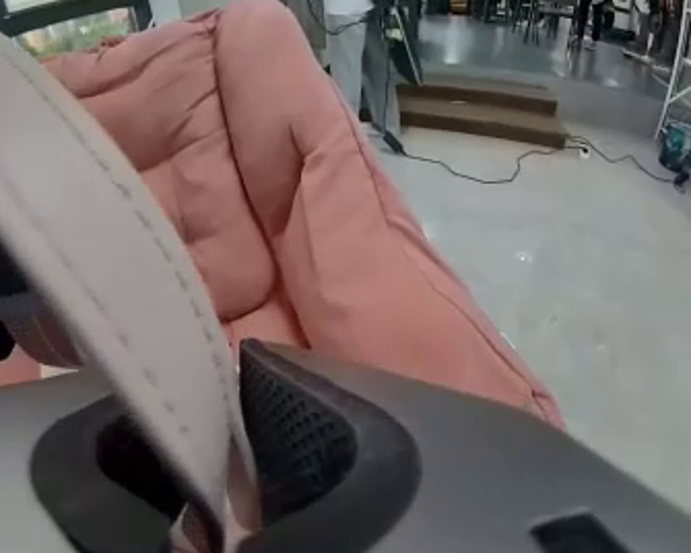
Operator: Give me the range from the camera to the surface at (145, 93).
Robot: About 34.6 cm.
Operator: Which sits further from the lens, the surface at (432, 294) or the surface at (56, 29)?
Robot: The surface at (56, 29).
Operator: Which has the lower depth value, the surface at (413, 358) or the surface at (153, 112)?
Robot: The surface at (413, 358).
